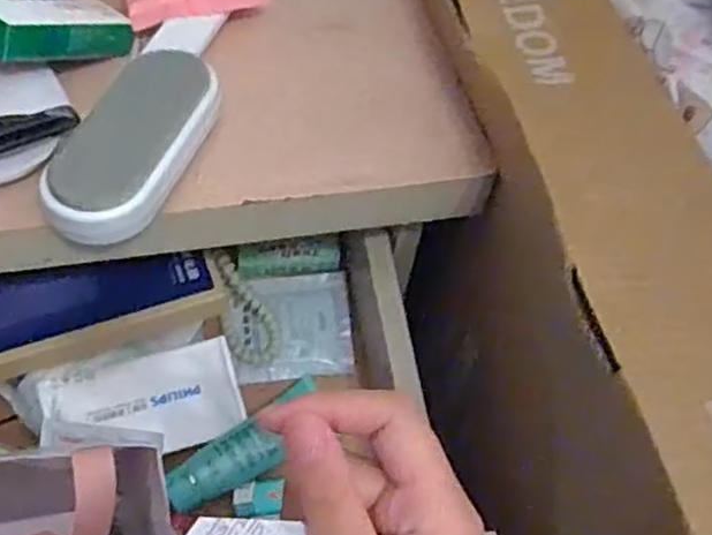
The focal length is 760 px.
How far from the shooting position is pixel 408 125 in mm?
421

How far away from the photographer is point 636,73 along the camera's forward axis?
397 millimetres

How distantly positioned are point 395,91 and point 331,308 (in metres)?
0.16

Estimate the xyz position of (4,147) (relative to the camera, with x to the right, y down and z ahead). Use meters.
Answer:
(-0.167, -0.057, 0.350)

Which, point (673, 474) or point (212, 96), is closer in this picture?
point (673, 474)

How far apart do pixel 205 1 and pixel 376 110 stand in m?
0.12

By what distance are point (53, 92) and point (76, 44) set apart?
2.8cm

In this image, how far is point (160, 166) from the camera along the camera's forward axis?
0.35 meters

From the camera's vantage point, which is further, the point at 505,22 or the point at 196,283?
the point at 196,283

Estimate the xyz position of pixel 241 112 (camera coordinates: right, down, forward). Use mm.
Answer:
(-63, -83, 415)

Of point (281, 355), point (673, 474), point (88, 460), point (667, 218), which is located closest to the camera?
point (673, 474)

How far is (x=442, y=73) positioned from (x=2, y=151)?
242 millimetres

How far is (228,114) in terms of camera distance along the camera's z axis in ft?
1.35

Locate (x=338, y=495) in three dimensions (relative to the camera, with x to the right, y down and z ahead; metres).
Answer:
(-0.006, 0.071, 0.230)

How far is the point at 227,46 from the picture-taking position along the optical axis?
0.45 meters

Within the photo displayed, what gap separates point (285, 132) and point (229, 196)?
0.06 m

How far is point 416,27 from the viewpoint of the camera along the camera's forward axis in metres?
0.47

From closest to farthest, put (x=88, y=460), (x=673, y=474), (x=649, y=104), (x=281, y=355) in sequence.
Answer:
(x=673, y=474), (x=88, y=460), (x=649, y=104), (x=281, y=355)

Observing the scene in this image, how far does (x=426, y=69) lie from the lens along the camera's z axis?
449 millimetres

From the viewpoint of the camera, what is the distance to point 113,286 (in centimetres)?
47.5

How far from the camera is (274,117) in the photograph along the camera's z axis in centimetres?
41.7

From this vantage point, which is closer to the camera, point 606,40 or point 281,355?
point 606,40

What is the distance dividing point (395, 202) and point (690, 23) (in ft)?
0.56
